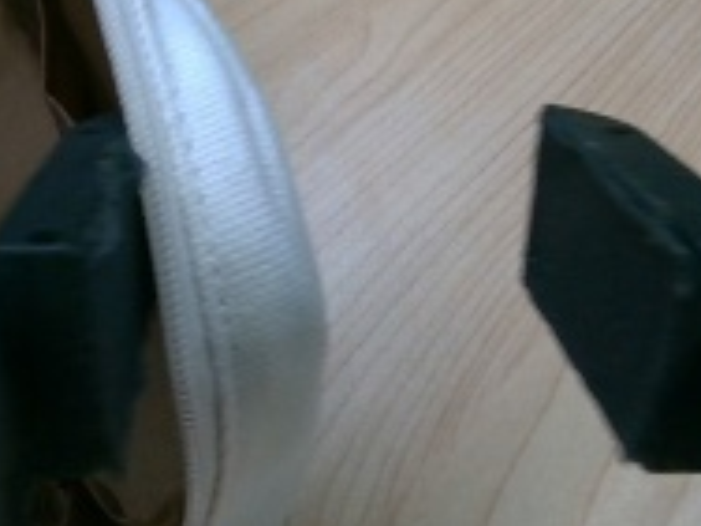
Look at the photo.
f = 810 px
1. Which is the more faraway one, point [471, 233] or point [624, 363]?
point [471, 233]
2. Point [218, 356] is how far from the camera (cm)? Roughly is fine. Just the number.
9
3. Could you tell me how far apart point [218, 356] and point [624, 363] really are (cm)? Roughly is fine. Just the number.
4
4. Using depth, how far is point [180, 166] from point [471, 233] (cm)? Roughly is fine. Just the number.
12
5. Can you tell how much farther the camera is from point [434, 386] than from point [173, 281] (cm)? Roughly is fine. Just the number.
9
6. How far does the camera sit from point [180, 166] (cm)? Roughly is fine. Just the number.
9
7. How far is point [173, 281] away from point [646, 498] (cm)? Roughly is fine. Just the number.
12
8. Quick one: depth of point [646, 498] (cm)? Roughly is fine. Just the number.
17
